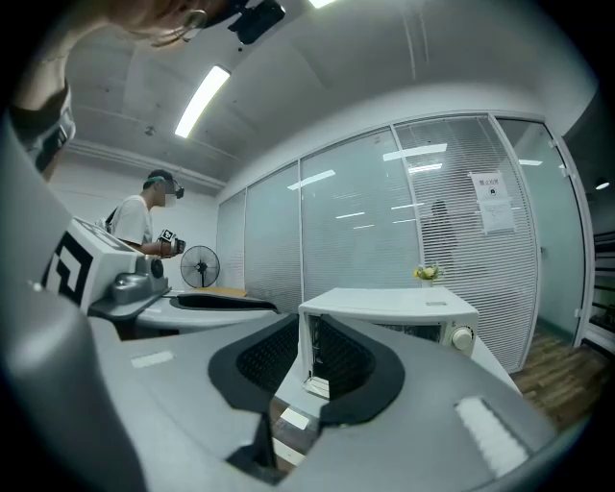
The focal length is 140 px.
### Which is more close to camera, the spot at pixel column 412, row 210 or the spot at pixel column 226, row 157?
the spot at pixel column 412, row 210

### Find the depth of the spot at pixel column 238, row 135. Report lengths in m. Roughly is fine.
2.3 meters

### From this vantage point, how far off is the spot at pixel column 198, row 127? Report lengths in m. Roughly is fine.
1.8 meters

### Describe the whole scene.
A wide fisheye view shows an indoor room with glass partitions, blinds and bright ceiling lights. A grey gripper with black jaws fills the foreground, with a white appliance with a knob just beyond it. At the left, a person in a white T-shirt and dark cap stands near a black fan.

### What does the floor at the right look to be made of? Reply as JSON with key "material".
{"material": "wood"}

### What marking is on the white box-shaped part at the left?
A black and white square marker

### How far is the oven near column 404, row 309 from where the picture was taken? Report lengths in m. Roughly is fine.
0.3 meters

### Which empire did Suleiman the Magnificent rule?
Suleiman the Magnificent ruled the Ottoman Empire.

